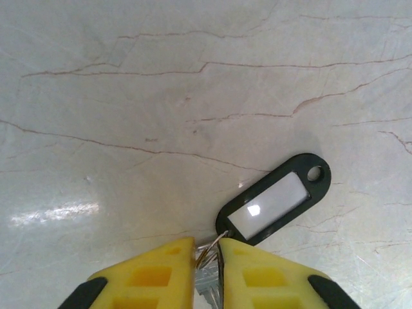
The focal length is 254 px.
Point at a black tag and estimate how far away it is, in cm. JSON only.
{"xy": [274, 203], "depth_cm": 9.7}
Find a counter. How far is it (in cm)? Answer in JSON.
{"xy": [194, 96], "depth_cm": 7.9}
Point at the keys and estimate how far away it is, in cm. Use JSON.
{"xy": [206, 279], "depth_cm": 10.5}
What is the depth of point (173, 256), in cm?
7.5
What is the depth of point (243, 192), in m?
0.094
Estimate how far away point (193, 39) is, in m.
0.073
